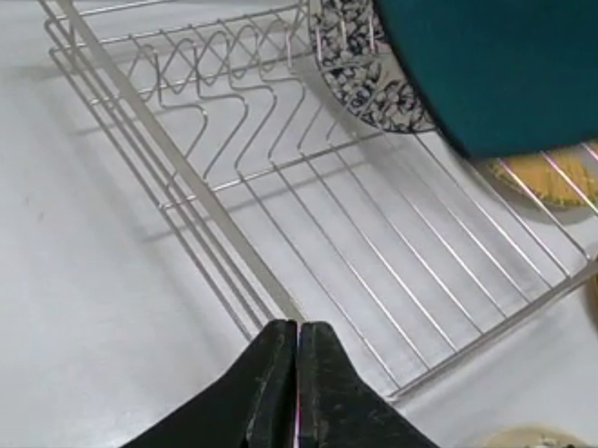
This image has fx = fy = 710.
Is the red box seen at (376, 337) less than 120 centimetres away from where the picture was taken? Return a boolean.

There isn't a red box in this view.

If I'm looking through this camera, how far away is the rack seen at (337, 191)?

58.7 centimetres

Which has the larger depth value, the spot at pixel (57, 258) or the yellow plate seen at (546, 178)?

the yellow plate seen at (546, 178)

Not the pixel distance, the real one: how far is the spot at pixel (22, 136) from the spot at pixel (343, 60)?

26.8 centimetres

